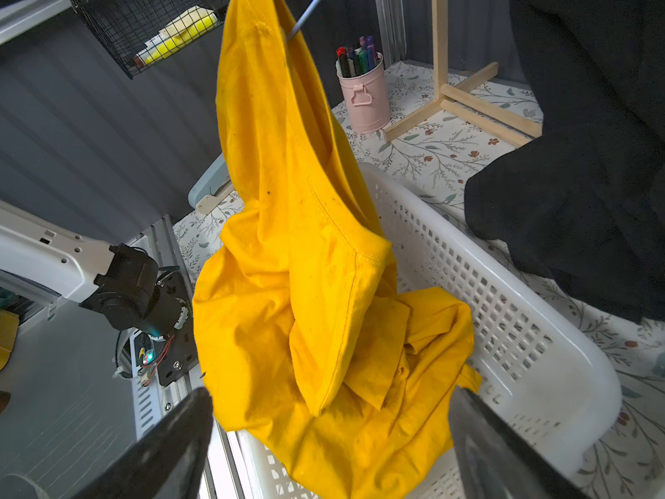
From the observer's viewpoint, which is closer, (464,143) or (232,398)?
(232,398)

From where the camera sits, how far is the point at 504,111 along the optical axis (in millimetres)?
452

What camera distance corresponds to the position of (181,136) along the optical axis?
609 millimetres

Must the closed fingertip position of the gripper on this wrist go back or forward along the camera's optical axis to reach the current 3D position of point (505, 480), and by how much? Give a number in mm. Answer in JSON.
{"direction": "back", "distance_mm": 28}

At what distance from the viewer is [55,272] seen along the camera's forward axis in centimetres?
31.6

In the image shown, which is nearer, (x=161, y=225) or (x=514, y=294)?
(x=514, y=294)

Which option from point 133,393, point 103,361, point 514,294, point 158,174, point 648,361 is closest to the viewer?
point 514,294

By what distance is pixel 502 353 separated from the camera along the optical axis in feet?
0.92

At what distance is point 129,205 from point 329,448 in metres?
0.65

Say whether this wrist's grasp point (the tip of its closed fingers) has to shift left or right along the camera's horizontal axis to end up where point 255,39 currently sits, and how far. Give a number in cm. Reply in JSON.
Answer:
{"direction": "left", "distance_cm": 5.9}

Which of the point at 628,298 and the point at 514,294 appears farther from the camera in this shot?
the point at 628,298

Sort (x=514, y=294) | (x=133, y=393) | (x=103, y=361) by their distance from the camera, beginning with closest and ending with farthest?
(x=514, y=294) → (x=133, y=393) → (x=103, y=361)

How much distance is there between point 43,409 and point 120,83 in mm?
536

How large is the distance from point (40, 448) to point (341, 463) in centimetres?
48.8

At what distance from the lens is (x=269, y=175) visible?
0.878 ft

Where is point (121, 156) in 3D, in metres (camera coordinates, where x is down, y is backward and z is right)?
(-0.177, -0.570, -0.432)

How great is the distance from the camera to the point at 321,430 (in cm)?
24.5

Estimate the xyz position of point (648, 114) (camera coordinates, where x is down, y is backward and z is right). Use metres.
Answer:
(-0.105, -0.229, 0.264)

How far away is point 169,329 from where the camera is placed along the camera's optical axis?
0.44 meters

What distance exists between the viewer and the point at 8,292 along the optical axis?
23.61 inches

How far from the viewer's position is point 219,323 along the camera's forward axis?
297mm

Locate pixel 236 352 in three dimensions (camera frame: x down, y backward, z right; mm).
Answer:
(92, -271, -92)

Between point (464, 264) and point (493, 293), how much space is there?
0.120 feet

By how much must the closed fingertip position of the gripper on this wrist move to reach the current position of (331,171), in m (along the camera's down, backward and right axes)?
(-0.102, -0.106, -0.002)

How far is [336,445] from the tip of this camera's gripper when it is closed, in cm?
18.4

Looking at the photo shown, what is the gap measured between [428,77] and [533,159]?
0.40 meters

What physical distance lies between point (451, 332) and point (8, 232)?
459 mm
